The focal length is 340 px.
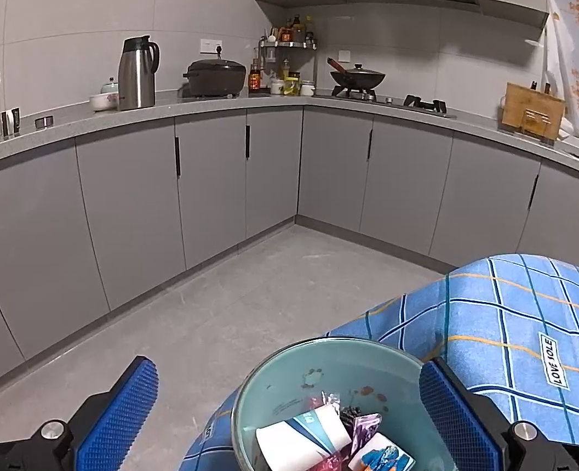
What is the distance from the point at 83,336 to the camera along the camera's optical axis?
3.527 feet

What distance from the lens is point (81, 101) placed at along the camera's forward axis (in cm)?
128.7

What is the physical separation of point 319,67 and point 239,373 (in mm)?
2055

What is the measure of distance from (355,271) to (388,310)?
3.737 feet

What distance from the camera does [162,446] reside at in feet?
2.505

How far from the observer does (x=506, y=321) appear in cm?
36.9

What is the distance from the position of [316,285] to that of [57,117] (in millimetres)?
1431

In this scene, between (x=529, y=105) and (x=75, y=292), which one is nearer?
(x=75, y=292)

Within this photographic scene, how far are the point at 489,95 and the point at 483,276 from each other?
1724 millimetres

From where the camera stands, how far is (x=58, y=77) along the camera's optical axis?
1.144 m

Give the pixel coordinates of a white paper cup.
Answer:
(301, 445)

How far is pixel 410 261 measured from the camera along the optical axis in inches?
68.70

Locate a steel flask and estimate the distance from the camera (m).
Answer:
[137, 72], 0.969 m

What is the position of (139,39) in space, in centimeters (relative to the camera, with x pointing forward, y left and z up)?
(93.0, 50.0, 68.0)

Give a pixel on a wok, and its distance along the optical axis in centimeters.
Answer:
(356, 78), 172.3 centimeters

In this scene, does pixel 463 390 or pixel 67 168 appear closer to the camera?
pixel 463 390

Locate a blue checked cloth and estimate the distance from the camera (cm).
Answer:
(534, 346), 32.5 cm

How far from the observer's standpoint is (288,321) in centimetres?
130.7

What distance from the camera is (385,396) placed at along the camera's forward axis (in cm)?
36.8

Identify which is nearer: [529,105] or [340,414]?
[340,414]

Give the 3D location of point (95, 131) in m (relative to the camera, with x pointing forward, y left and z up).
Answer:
(0.896, 0.600, 0.336)

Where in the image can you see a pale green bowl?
[397,368]
